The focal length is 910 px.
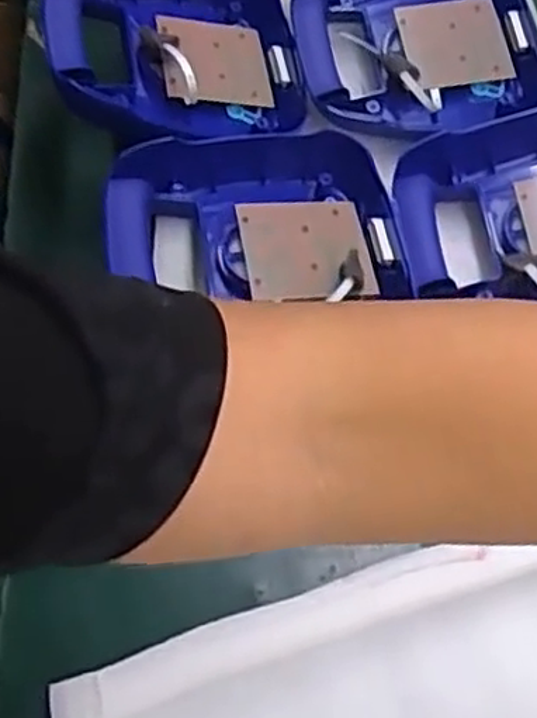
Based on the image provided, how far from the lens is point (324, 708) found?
47.9 cm

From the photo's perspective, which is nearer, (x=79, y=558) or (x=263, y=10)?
(x=79, y=558)

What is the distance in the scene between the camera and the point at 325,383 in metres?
0.28

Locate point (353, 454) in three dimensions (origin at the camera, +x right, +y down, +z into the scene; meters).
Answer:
(0.027, 0.028, 0.289)

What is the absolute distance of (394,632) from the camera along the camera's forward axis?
19.03 inches

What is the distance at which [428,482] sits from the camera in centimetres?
29.2

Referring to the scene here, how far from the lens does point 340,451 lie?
0.29 metres

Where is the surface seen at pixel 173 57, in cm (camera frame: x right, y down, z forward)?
(-6.4, -20.5, 59.6)

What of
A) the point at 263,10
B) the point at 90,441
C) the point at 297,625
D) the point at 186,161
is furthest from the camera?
the point at 263,10

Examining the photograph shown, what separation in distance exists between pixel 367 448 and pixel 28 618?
0.968 feet

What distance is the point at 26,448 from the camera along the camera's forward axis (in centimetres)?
26.0

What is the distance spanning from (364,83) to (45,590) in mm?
402

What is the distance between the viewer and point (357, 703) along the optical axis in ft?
1.57

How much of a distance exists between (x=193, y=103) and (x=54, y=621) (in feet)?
1.07

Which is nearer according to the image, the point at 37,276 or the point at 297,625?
the point at 37,276

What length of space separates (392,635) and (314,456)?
0.23 meters

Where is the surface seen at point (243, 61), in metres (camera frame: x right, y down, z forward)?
(-0.018, -0.218, 0.641)

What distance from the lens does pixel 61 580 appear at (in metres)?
0.52

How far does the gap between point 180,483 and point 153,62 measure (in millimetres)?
420

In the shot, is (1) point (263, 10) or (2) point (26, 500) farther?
(1) point (263, 10)

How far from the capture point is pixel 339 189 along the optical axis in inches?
23.43

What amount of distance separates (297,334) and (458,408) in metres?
0.06

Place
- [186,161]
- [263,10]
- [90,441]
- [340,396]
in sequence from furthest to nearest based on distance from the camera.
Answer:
[263,10] > [186,161] > [340,396] > [90,441]
